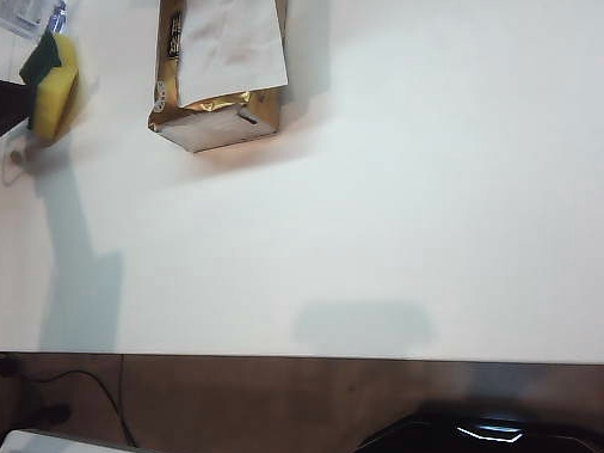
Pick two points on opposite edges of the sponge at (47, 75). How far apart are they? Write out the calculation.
Physical size ≈ 11.0 cm
Edge pixels: (29, 125), (63, 34)
Size in the image = √((63 − 29)² + (125 − 34)²) = 97 px
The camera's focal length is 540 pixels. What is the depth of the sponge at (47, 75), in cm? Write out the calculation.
Distance = focal length × physical size ÷ size in the image = 540 × 11.0 ÷ 97 = 61.2 cm
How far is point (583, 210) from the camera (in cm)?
29.9
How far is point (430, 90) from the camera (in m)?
0.364
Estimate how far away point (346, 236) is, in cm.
38.4
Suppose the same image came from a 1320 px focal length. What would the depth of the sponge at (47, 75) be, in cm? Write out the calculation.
Distance = focal length × physical size ÷ size in the image = 1320 × 11.0 ÷ 97 = 149.7 cm
